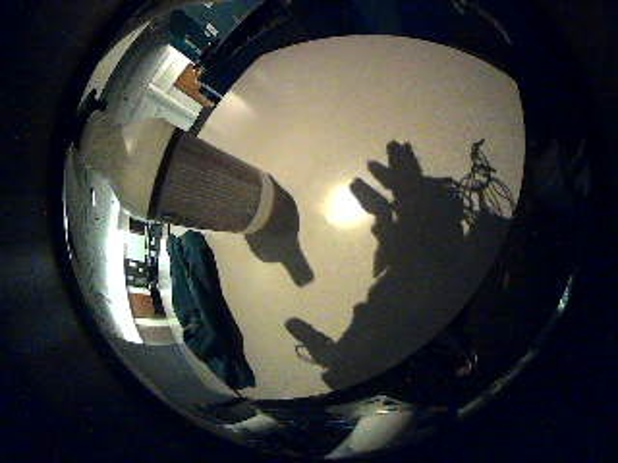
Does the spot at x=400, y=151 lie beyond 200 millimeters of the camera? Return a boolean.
false
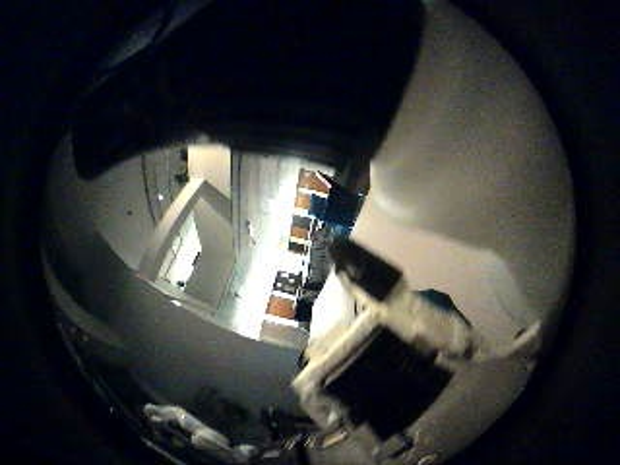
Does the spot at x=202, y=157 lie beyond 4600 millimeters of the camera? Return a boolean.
false
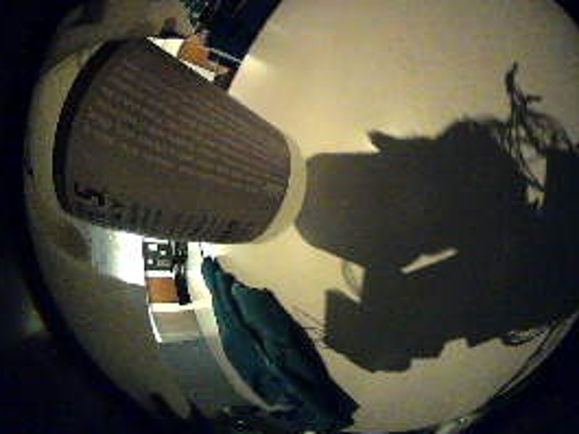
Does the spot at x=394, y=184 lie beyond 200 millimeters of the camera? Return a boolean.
false
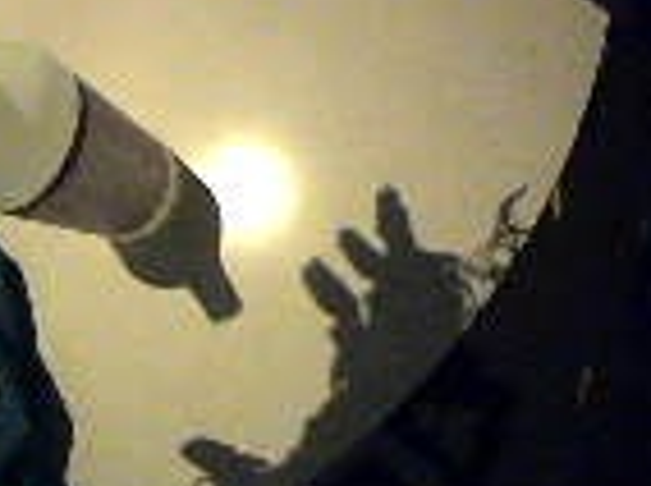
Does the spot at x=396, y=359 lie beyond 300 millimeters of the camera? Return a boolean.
false
